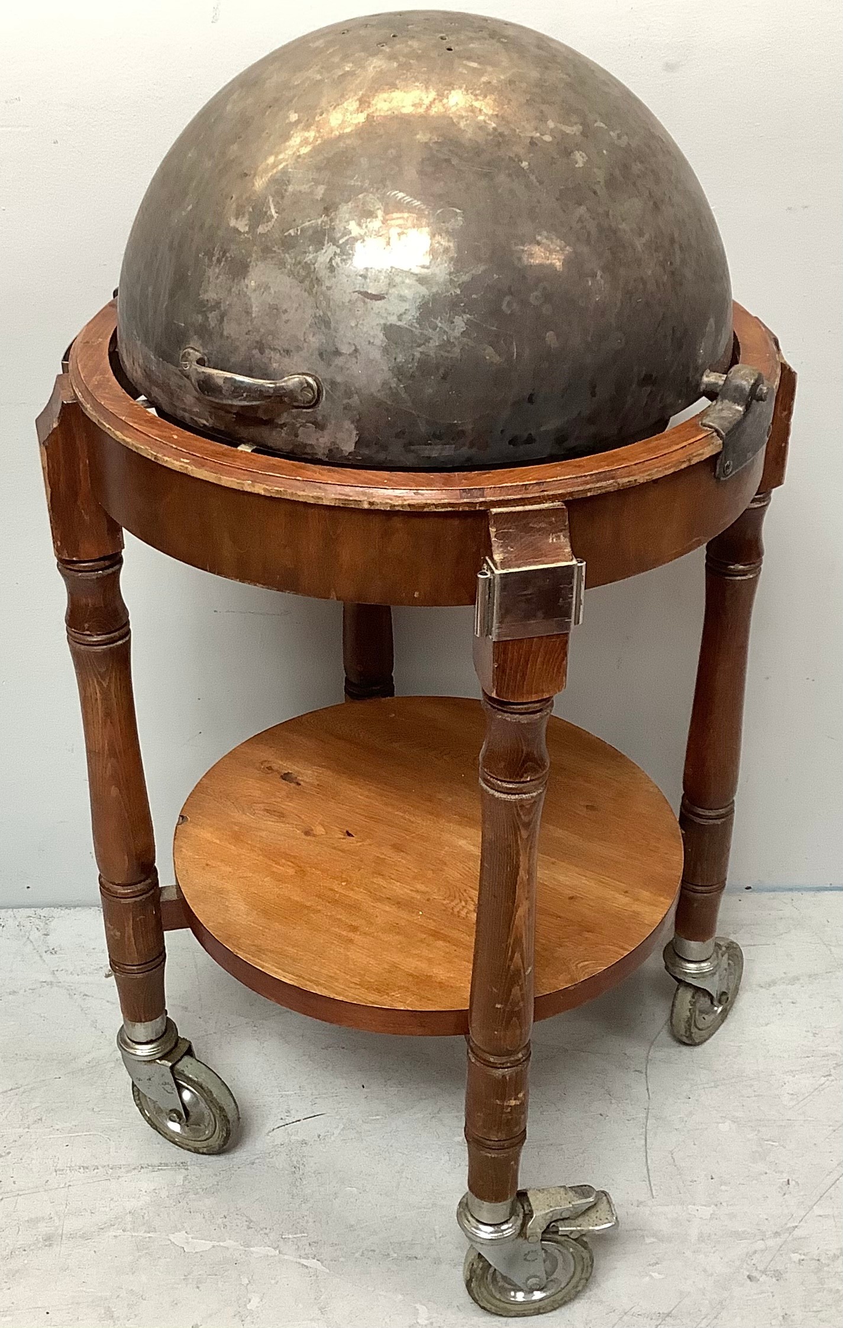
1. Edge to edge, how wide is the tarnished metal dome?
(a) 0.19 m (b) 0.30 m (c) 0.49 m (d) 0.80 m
c
